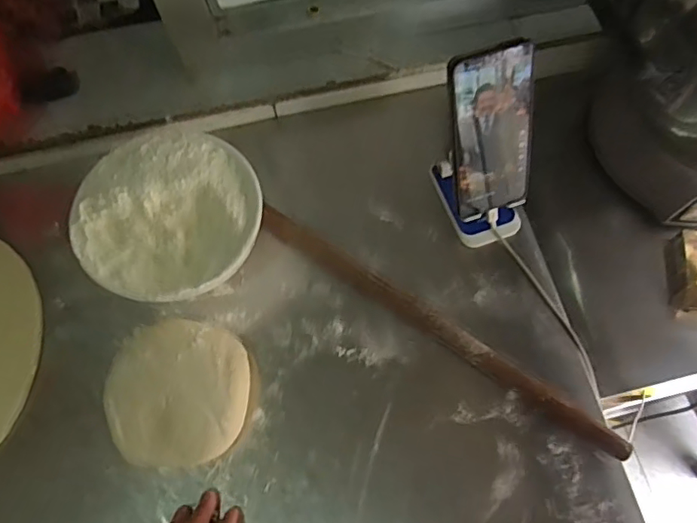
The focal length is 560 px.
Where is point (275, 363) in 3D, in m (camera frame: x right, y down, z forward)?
(-0.073, 0.103, 0.561)

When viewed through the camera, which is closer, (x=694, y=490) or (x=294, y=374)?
(x=294, y=374)

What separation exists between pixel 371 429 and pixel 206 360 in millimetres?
168

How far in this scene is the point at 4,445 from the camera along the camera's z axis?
0.55 m

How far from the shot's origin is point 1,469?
0.55m

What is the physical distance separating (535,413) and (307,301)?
0.824 ft

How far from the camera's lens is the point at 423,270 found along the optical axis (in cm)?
58.6

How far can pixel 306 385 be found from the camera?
0.55 meters

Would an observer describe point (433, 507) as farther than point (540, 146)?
No

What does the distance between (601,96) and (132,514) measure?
2.161 ft

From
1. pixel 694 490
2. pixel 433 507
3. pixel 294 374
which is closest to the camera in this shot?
pixel 433 507

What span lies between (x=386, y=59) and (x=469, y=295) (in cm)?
29.8

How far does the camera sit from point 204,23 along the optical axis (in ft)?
2.01

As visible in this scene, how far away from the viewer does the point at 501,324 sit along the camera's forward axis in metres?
0.56

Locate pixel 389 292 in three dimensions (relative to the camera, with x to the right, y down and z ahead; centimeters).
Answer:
(4.1, 3.1, 55.9)

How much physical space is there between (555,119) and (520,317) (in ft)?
0.97

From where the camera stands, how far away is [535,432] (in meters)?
0.52

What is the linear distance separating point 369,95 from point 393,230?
0.17 meters

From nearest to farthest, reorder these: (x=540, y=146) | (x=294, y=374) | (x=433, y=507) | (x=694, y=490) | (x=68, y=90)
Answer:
(x=433, y=507), (x=294, y=374), (x=68, y=90), (x=540, y=146), (x=694, y=490)

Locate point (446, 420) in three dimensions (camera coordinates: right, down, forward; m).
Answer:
(0.094, 0.152, 0.525)

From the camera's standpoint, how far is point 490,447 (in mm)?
514

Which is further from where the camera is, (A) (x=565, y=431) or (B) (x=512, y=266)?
(B) (x=512, y=266)

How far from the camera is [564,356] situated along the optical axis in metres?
0.54
